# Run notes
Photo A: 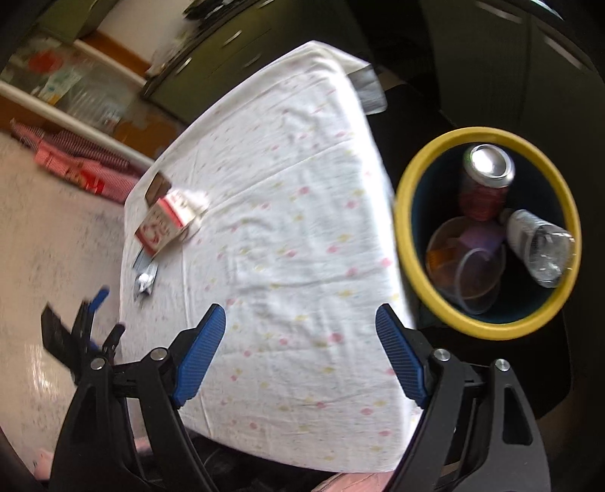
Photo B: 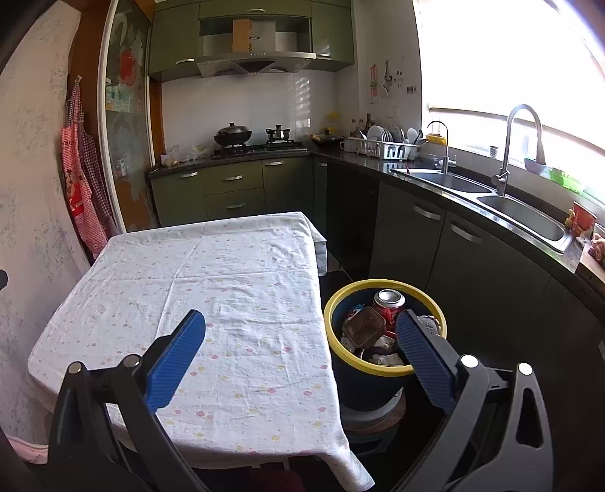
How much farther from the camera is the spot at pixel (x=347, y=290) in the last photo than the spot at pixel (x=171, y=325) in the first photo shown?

15.9 centimeters

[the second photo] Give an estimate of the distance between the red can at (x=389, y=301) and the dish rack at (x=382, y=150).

110.6 centimeters

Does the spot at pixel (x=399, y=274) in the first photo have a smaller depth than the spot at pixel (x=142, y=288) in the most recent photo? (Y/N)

Y

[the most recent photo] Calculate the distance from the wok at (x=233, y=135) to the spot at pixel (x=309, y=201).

81.7 centimeters

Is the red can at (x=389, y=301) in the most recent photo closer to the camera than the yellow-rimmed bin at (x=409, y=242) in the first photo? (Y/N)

N

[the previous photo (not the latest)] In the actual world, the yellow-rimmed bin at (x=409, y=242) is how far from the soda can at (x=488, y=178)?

12.3 centimeters

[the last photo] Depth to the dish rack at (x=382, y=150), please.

123.5 centimeters

